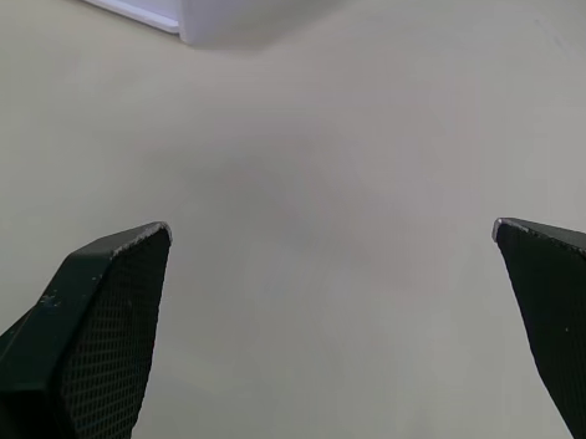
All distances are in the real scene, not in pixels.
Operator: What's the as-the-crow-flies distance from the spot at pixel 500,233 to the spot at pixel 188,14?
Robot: 26.9 centimeters.
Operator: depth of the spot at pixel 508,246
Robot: 10.0 centimeters.
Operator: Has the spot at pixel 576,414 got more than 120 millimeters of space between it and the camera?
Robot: Nope.
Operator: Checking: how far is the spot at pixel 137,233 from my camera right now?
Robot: 9.1 centimeters.
